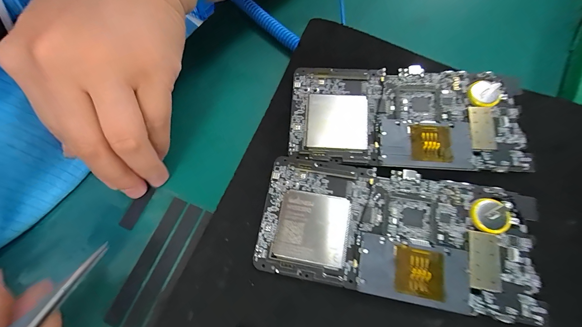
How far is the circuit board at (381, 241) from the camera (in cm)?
15.1
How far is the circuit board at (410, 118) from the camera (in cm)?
17.6
